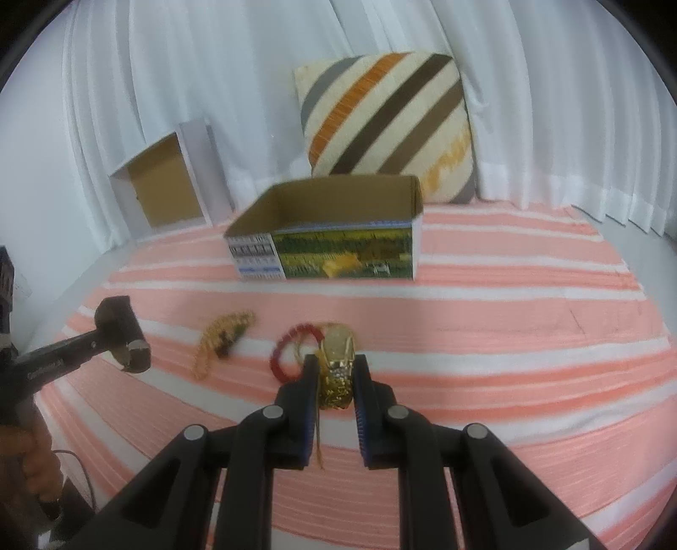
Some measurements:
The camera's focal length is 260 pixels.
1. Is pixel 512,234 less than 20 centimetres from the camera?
No
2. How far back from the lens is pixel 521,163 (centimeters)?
40.6 centimetres
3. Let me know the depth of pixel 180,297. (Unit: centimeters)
40.1 centimetres
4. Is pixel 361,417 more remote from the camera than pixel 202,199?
No
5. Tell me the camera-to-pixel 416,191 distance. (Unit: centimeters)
37.8 centimetres
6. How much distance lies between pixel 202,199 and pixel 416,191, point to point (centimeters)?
53.2 centimetres
